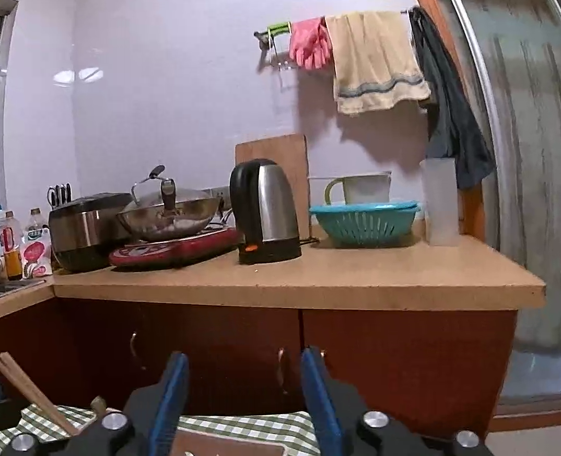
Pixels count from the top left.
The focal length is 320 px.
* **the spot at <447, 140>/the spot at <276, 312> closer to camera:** the spot at <276, 312>
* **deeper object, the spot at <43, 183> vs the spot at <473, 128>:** the spot at <43, 183>
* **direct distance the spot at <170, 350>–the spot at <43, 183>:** 119 cm
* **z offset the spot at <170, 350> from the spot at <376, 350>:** 14 cm
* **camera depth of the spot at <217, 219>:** 110 cm
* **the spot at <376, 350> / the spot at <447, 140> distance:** 65 cm
